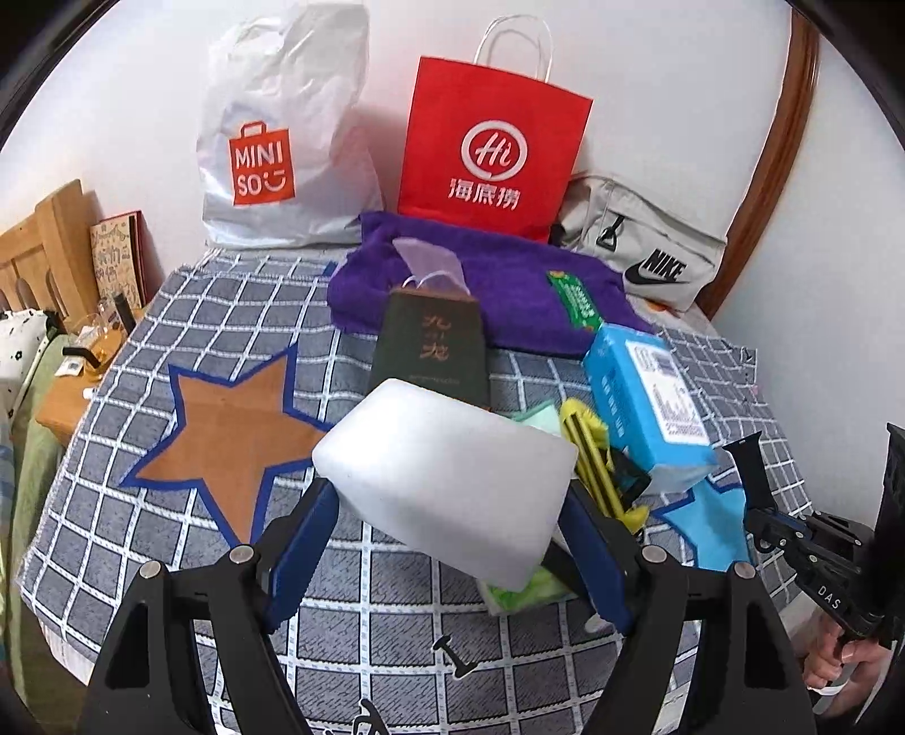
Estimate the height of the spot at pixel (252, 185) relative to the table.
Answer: approximately 10.3 centimetres
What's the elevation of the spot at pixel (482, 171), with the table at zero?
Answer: approximately 12.2 centimetres
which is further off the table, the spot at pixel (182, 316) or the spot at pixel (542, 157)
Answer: the spot at pixel (542, 157)
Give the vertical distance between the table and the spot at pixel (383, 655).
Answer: approximately 0.0 centimetres
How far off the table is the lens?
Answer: approximately 22.0 centimetres
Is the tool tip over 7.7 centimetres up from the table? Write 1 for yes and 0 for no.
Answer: 1
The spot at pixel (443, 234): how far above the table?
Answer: approximately 2.5 centimetres
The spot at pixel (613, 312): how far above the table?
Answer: approximately 1.8 centimetres
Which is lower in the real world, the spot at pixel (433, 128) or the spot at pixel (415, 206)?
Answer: the spot at pixel (415, 206)
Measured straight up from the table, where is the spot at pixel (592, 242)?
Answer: approximately 6.0 centimetres
